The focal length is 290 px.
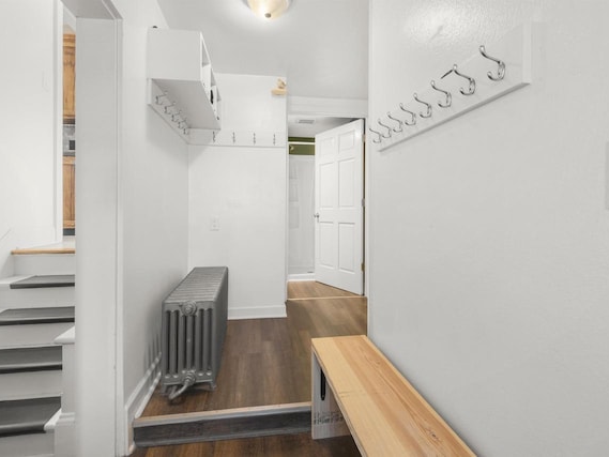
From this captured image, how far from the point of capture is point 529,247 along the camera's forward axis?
0.63 meters

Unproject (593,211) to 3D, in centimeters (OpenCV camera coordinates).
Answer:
(50, -3, 51)

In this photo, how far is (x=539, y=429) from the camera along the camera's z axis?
61 cm

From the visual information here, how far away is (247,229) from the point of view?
2906mm

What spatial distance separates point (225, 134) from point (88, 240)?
1824 millimetres

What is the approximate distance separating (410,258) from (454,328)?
31cm

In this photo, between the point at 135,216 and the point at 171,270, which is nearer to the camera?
the point at 135,216

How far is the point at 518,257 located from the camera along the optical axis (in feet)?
2.15

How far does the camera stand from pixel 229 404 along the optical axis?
1.59 metres

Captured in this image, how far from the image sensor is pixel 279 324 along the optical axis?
9.00 feet

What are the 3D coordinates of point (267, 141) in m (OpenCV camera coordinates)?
(-0.38, -0.87, 2.89)

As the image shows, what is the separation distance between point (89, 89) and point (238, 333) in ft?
6.69

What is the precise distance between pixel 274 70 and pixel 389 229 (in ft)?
7.35

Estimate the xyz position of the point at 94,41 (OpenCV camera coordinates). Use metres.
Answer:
(-0.96, -0.85, 1.30)

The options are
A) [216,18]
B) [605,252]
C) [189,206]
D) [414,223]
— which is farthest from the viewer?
[189,206]

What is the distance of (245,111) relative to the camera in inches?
113

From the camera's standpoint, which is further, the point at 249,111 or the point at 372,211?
the point at 249,111

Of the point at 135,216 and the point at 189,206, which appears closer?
the point at 135,216

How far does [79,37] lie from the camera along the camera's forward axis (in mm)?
1287

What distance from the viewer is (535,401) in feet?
2.03

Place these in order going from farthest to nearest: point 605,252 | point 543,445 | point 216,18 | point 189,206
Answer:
point 189,206 > point 216,18 > point 543,445 > point 605,252

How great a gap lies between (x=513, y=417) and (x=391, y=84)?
122 cm

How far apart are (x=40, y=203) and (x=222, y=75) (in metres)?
1.97
